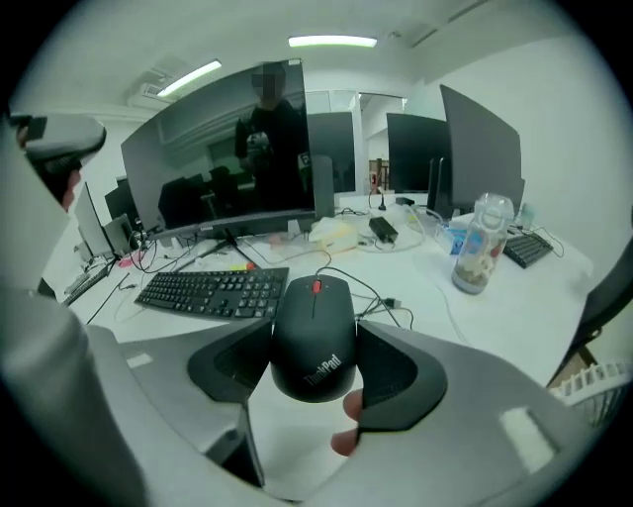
> Distance of the black computer mouse at (315,336) from the lens, in centimetres? Use a full sentence.
Seen from the camera, the black computer mouse at (315,336) lies at a depth of 8.9cm.
> Please tell me the depth of the point at (442,204) as seen from the camera. In centimetres, please. Use a full sentence.
The camera is separated from the point at (442,204) by 48.1cm.
> How far is it from the black computer mouse at (315,336) over to the point at (442,204), in centimetres? Use a full sentence.
The distance from the black computer mouse at (315,336) to the point at (442,204) is 67.6cm.
> i need the depth for the white desk at (415,297)
In centimetres, please. Use a full sentence.
In camera coordinates, the white desk at (415,297) has a depth of 24.0cm.
> What's the depth to the point at (199,302), in centimetres? Use a full sentence.
In this image, the depth of the point at (199,302) is roughly 24.0cm.
> How far away from the viewer does the point at (441,274) sit, in centimetres? Use a full sentence.
The point at (441,274) is at a depth of 27.8cm.
